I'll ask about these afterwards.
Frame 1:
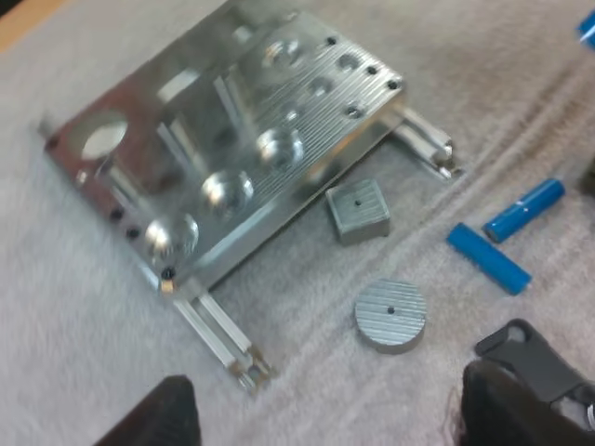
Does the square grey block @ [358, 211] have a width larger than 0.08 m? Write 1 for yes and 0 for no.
0
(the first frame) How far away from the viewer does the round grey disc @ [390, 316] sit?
About 0.394 m from the camera.
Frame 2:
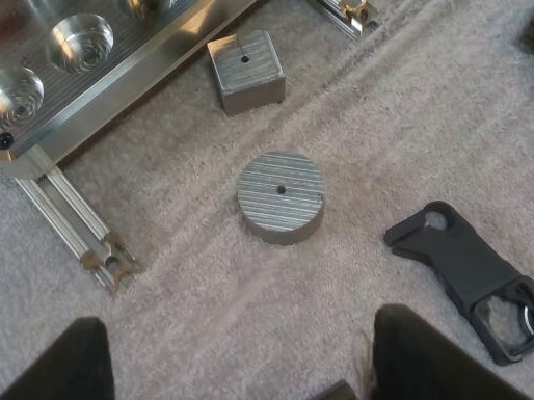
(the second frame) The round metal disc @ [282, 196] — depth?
That's 0.355 m.
